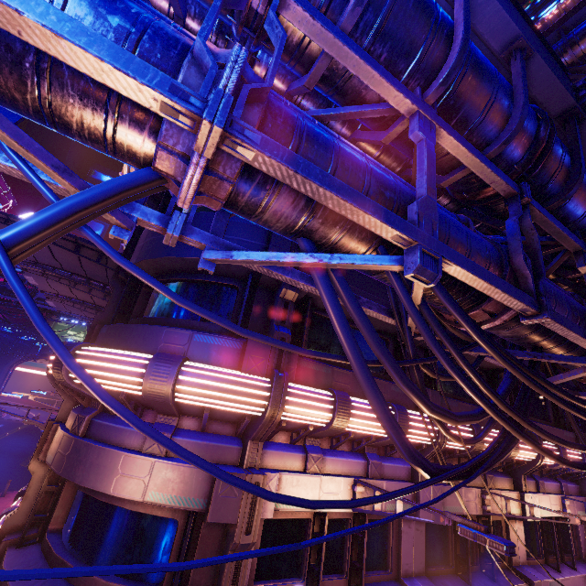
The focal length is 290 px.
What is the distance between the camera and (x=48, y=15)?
1.82 m

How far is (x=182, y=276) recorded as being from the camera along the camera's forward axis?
7305 millimetres

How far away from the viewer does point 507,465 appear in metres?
9.66

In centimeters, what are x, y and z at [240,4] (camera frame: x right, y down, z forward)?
(-53, -288, 293)

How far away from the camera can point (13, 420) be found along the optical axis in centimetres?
5134

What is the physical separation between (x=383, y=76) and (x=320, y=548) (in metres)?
8.51

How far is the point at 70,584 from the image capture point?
507 cm

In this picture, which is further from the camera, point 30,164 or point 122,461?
point 122,461

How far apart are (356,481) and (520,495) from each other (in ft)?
23.3

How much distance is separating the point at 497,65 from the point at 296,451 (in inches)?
338

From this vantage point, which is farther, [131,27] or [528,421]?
[528,421]

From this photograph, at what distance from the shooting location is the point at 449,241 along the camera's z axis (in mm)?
4059

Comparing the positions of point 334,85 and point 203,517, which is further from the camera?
point 203,517

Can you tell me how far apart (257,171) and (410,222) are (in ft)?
5.97

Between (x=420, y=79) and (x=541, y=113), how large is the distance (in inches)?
107

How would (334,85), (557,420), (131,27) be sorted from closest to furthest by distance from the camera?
1. (131,27)
2. (334,85)
3. (557,420)

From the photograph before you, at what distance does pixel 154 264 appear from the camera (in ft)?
24.2

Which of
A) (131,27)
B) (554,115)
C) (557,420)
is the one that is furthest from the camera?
(557,420)

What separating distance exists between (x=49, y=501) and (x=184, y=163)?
8.27 m

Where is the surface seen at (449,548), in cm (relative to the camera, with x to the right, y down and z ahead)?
(451, 736, 846)

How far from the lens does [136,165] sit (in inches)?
118

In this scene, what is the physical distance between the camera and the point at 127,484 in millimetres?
5055

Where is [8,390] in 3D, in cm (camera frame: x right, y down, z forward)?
(-7502, 2573, 7731)
